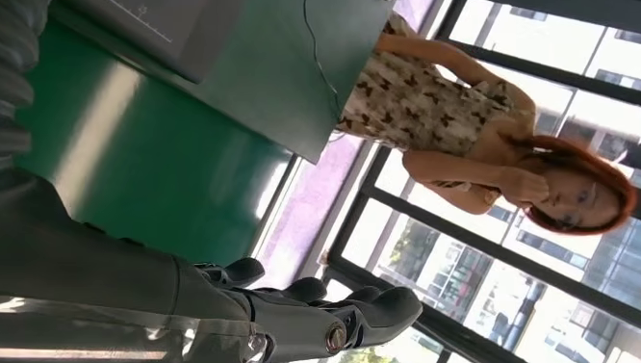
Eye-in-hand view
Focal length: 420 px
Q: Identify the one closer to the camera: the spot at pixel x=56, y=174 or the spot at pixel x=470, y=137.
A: the spot at pixel x=56, y=174
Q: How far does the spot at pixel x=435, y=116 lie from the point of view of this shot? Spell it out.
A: one hundred twelve centimetres
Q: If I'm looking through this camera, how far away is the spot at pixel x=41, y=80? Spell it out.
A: thirty-two centimetres
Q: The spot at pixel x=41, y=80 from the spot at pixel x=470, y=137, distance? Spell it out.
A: one hundred centimetres
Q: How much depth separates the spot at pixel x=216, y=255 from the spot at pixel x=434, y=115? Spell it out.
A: forty-six centimetres
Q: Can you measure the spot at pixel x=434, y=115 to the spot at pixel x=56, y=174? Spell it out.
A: ninety-four centimetres
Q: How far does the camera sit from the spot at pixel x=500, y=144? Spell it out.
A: one hundred ten centimetres
